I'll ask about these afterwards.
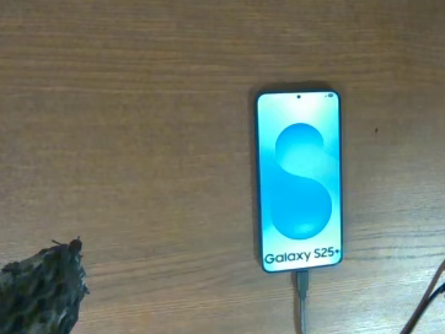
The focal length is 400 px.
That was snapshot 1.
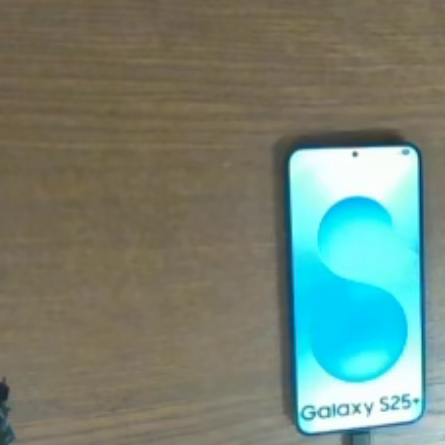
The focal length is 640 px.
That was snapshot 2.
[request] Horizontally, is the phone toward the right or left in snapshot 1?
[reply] Right
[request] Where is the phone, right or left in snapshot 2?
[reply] Right
